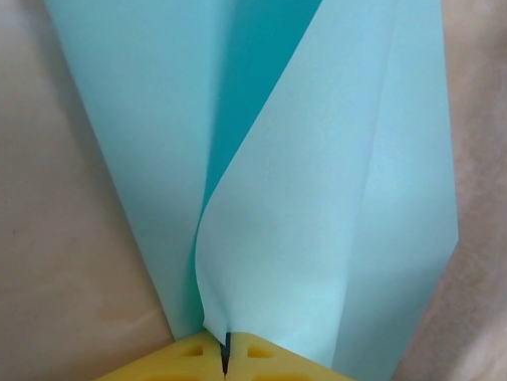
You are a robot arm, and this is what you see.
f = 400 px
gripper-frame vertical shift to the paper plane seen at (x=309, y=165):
4 cm up
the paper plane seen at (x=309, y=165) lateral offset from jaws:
2 cm right
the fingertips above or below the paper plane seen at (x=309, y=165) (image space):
below
